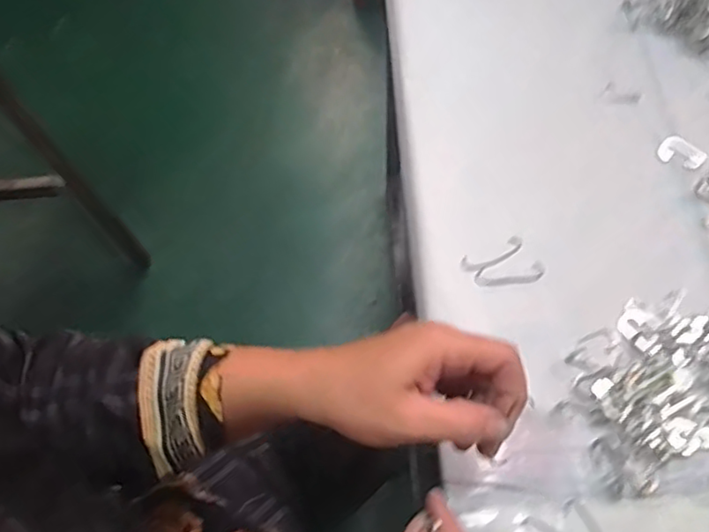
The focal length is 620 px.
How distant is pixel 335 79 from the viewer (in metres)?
1.771

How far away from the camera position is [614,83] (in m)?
0.585

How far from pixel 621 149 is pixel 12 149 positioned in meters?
1.815

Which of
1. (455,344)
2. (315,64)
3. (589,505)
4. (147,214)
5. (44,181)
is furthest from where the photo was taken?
(315,64)

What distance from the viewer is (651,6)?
61.2 cm

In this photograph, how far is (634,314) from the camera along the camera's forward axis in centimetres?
48.5

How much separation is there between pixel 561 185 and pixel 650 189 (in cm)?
7.5

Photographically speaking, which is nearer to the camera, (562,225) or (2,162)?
(562,225)

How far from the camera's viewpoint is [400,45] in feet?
2.039

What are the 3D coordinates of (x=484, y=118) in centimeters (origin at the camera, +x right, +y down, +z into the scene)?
(12.1, -13.7, 57.8)

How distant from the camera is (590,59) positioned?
60.4 centimetres

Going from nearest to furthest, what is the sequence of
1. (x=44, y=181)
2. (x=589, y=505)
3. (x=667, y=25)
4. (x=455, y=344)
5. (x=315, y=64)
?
(x=455, y=344)
(x=589, y=505)
(x=667, y=25)
(x=44, y=181)
(x=315, y=64)

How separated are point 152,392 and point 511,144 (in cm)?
38.1

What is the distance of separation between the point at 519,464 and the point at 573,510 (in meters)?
0.045

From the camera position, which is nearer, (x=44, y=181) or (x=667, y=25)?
(x=667, y=25)

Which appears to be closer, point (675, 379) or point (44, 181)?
point (675, 379)

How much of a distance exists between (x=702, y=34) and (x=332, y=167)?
105.8cm

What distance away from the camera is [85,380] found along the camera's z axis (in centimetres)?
34.2

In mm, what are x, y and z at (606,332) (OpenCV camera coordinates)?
(194, 51, 478)

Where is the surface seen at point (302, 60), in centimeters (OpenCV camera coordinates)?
(-15.6, -62.1, 187.4)

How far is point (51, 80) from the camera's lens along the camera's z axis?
1.919 m

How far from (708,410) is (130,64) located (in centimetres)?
193.5

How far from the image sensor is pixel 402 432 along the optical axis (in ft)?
1.010
